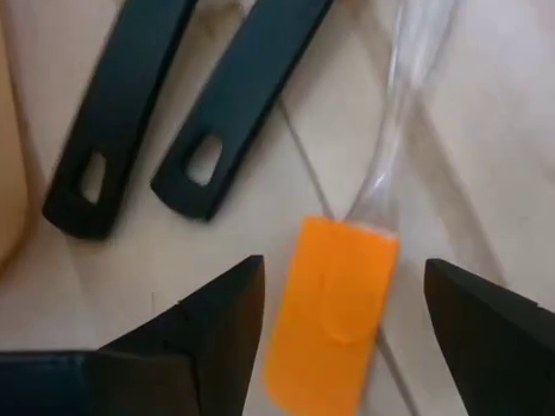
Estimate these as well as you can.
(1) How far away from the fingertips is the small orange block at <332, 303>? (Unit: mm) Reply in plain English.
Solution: Distance from the fingertips to the small orange block at <332, 303>: 21 millimetres.
